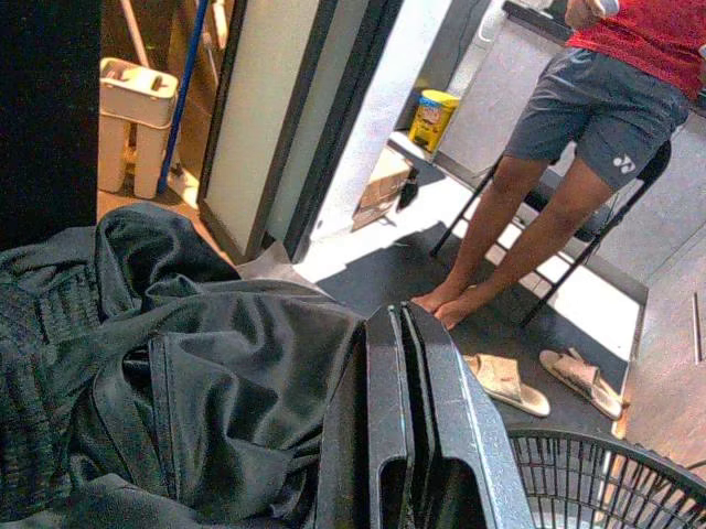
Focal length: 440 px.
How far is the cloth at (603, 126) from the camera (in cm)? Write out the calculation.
True size ≈ 32.7 cm
Edges: (533, 93), (656, 151)
Size in pixels = √((656 − 533)² + (151 − 93)²) = 136 px
Depth = focal length × true size / size in pixels = 440 × 32.7 / 136 = 105.8 cm
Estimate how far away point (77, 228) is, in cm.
39.0
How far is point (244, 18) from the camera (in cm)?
97.2
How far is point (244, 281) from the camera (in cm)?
36.4
